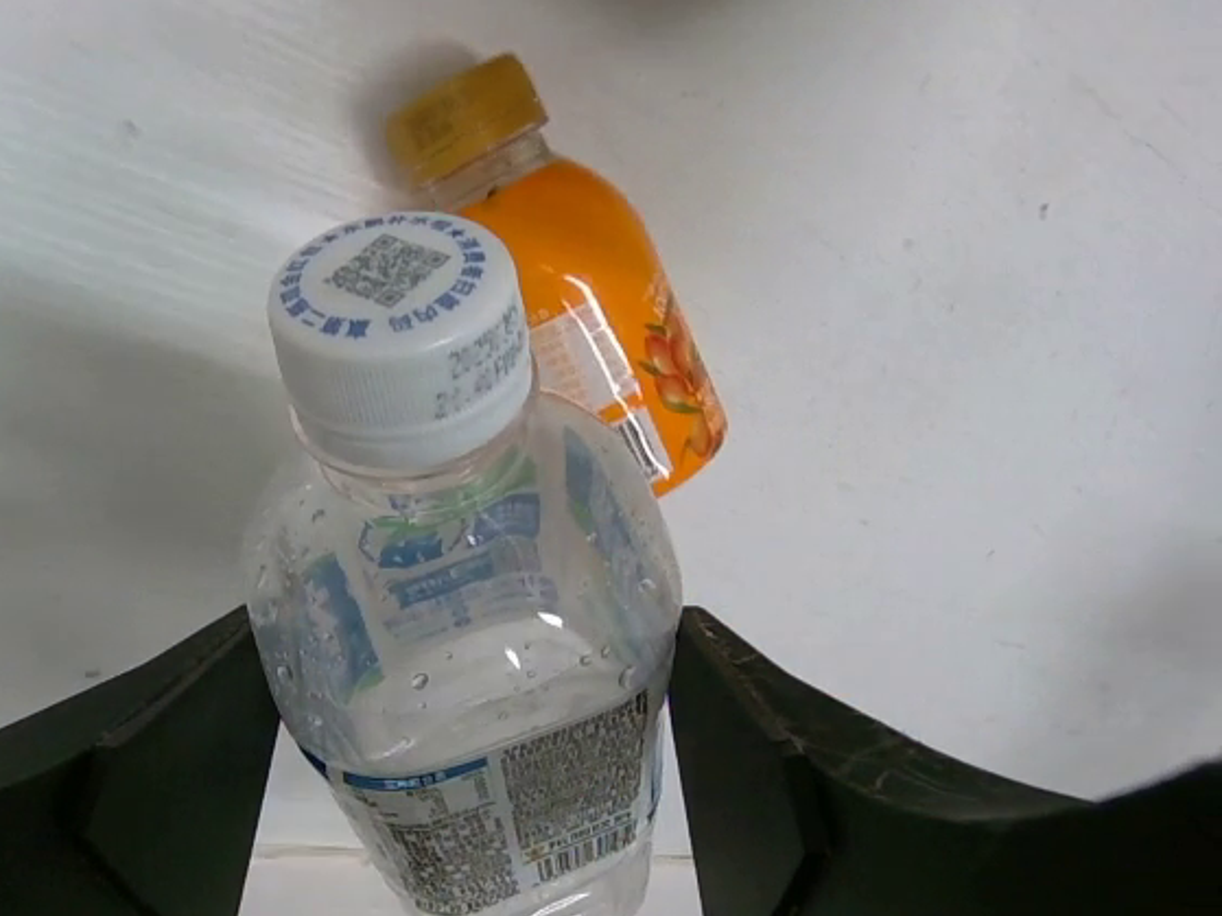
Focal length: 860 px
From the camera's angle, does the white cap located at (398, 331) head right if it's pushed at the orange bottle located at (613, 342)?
yes

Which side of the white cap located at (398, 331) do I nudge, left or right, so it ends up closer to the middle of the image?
left

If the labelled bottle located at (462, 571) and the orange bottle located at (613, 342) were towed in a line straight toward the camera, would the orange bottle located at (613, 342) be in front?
no

